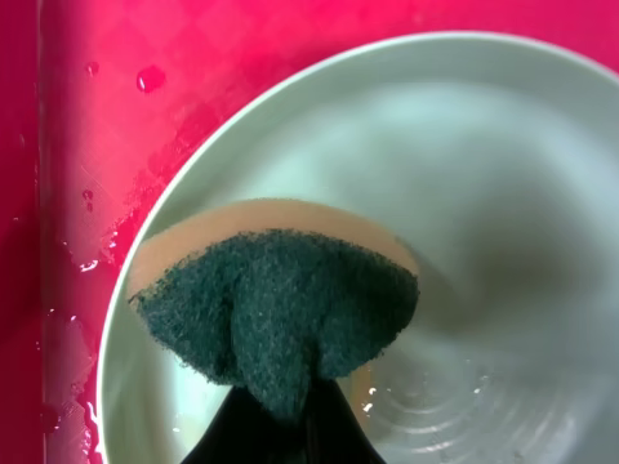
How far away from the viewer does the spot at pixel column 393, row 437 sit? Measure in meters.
approximately 0.136 meters
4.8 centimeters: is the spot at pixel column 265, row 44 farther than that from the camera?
yes
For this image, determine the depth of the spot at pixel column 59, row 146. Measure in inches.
approximately 4.3 inches
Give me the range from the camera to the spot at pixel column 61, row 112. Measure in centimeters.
approximately 10.9 centimeters
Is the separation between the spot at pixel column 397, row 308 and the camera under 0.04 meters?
no
